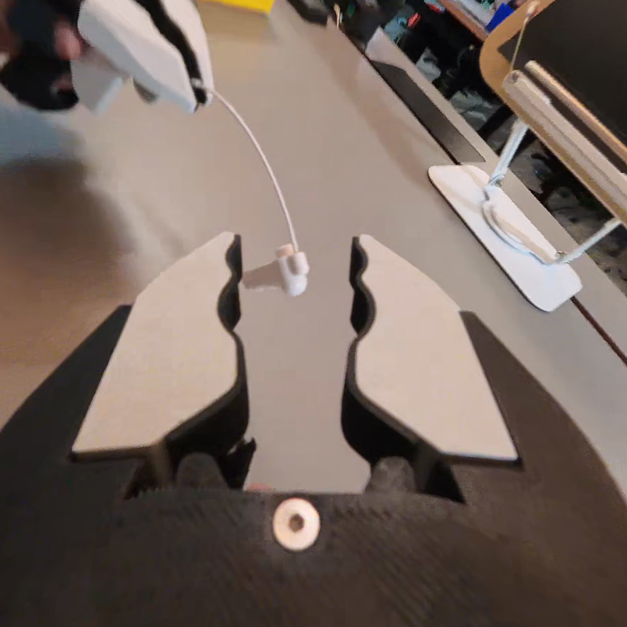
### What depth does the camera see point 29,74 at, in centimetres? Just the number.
17.5

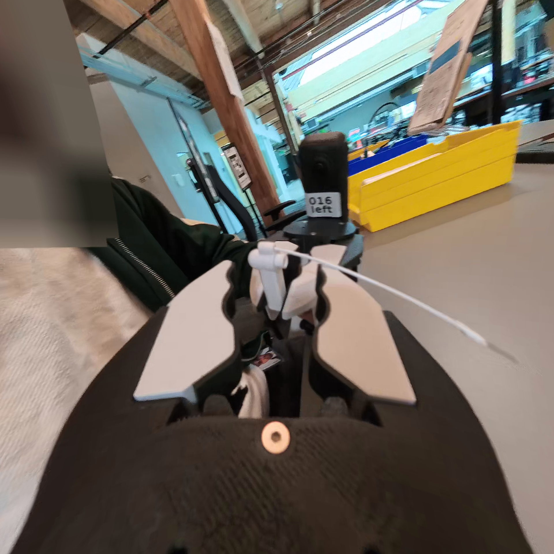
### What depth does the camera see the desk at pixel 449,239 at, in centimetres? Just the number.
35.5

